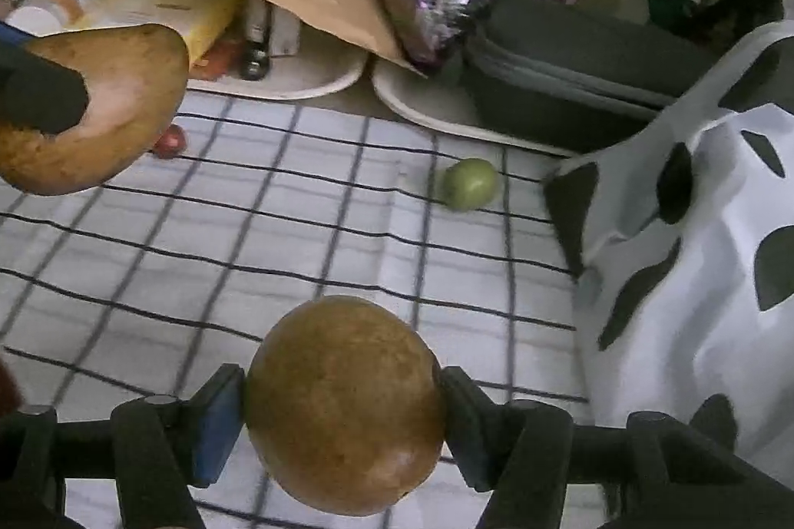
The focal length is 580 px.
Which of the two, the green fruit near column 471, row 184 or the round brown fruit near column 342, row 402, is wider in reality?
round brown fruit

When the green fruit near column 471, row 184 is moved to the round brown fruit near column 342, row 402, is the motion up or down in the image?
down

For the green fruit near column 471, row 184, the stationary target, which direction must the round brown fruit near column 342, row 402 be moved horizontally in the image?
right

is the round brown fruit near column 342, row 402 farther from the camera than the green fruit near column 471, row 184 or closer? one word please
closer

